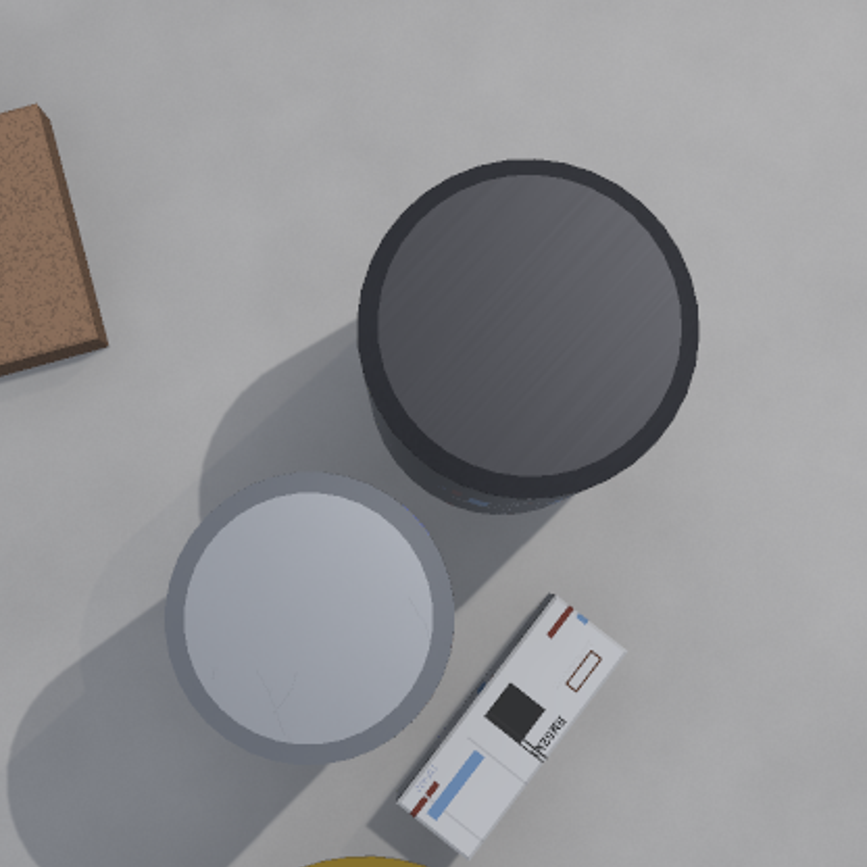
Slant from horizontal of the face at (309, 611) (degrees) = 0
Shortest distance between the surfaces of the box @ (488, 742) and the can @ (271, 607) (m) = 0.014
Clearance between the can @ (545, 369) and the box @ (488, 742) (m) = 0.021
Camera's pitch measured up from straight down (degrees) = 4
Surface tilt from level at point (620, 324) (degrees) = 0
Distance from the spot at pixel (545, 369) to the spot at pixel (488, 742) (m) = 0.124
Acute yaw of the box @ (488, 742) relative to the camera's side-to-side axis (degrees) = 52
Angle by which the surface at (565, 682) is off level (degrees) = 0
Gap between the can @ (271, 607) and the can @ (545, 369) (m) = 0.009
